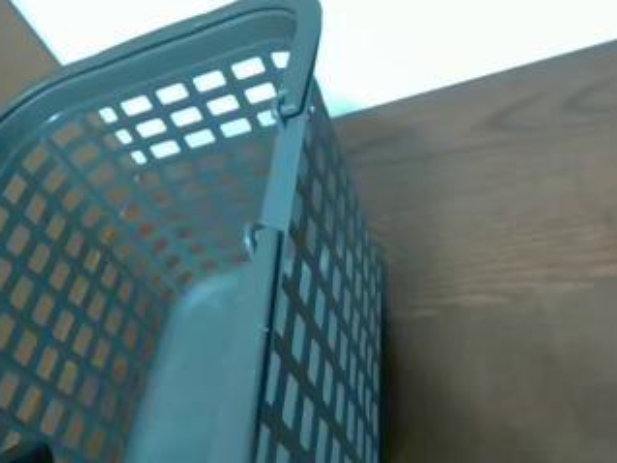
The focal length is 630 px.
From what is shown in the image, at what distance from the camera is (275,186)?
31.1cm

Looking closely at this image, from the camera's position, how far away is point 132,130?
560mm

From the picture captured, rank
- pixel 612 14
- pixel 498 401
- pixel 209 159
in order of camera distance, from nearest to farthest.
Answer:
pixel 498 401
pixel 209 159
pixel 612 14

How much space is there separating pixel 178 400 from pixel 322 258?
0.292m

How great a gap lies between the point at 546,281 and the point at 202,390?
32.8 cm

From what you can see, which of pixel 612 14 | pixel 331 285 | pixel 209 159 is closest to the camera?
pixel 331 285

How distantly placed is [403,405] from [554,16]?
0.481 m

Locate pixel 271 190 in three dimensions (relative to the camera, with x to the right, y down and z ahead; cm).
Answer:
(-1.7, -2.0, 30.9)

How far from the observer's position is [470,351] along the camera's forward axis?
1.684ft

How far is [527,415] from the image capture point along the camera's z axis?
455 mm

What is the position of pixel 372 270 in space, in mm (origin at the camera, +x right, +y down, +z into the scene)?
(54, 33, 523)

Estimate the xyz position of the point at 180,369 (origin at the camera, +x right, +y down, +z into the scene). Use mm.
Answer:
(-125, 136, 624)

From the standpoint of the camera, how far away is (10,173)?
1.717ft

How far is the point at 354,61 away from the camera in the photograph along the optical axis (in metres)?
0.788

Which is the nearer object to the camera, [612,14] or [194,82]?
[194,82]

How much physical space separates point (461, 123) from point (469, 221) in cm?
16.0

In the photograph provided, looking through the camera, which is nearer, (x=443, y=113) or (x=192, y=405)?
(x=192, y=405)

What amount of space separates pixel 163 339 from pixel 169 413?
0.086 m

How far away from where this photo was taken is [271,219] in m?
0.293

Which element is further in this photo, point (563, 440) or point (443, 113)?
point (443, 113)

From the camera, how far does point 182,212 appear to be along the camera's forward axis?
0.628m

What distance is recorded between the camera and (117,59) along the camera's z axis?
0.510 metres

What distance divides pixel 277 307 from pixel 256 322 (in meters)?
0.019
